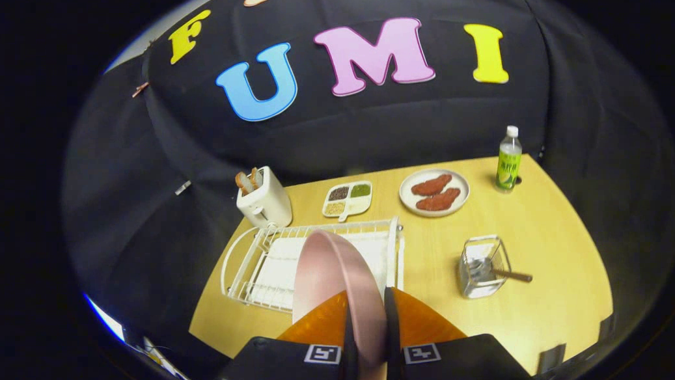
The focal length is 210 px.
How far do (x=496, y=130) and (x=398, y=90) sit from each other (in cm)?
42.6

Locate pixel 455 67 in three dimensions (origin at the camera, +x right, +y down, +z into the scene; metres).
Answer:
(0.368, -0.491, 0.522)

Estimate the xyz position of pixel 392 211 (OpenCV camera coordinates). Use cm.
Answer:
(15.0, 6.8, 56.5)

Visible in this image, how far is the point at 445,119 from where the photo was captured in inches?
25.72

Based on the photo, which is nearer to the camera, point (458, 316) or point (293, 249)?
point (458, 316)

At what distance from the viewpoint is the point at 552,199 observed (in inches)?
14.37

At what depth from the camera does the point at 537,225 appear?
33.7cm

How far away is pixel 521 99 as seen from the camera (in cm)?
52.1

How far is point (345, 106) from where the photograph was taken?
0.682 m

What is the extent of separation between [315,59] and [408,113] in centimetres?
38.7

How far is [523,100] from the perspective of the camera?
523 millimetres

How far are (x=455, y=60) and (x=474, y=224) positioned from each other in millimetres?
614

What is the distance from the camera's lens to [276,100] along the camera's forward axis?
2.250 feet

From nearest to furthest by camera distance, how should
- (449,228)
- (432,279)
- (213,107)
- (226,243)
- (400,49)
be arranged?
(432,279) → (449,228) → (400,49) → (213,107) → (226,243)

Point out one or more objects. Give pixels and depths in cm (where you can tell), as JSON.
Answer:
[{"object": "dish rack", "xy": [258, 267], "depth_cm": 54.0}, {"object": "spoon", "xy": [506, 274], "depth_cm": 23.4}, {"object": "pink plate", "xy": [336, 280]}]

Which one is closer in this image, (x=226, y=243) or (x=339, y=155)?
(x=339, y=155)

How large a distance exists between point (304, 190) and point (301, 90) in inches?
16.64

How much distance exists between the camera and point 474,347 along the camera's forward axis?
4.6cm
